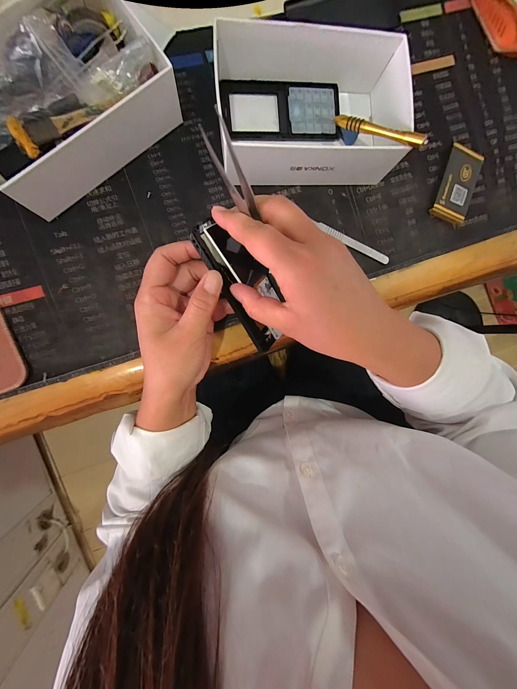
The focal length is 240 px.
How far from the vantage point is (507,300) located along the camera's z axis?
42.84 inches

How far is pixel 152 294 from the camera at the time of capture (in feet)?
0.62

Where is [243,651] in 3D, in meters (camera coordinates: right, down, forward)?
(-0.009, 0.181, 0.141)

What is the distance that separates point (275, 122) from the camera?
0.25 meters

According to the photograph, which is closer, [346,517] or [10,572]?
[346,517]

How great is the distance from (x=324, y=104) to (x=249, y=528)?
0.42 metres

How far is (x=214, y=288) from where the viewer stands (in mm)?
192

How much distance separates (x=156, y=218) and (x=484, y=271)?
40.6 cm

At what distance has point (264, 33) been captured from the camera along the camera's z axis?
21.3 centimetres

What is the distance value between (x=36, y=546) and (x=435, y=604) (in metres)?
1.17

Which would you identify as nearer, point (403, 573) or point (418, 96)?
point (403, 573)

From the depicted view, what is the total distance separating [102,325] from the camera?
0.24 metres

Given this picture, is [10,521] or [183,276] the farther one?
[10,521]

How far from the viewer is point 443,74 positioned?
0.922 ft

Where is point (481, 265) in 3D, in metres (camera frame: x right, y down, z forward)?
(0.286, -0.101, 0.306)

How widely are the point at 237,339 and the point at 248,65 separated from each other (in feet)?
0.88

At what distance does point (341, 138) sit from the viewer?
263 mm

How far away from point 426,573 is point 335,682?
0.08 metres

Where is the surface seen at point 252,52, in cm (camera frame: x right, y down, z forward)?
(-0.6, -27.3, 22.3)

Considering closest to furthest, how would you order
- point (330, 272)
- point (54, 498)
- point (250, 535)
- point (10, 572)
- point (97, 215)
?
point (330, 272)
point (250, 535)
point (97, 215)
point (10, 572)
point (54, 498)

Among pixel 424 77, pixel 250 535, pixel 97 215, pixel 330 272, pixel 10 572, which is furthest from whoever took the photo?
pixel 10 572

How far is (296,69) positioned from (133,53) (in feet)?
0.49

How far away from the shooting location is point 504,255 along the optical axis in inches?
12.16
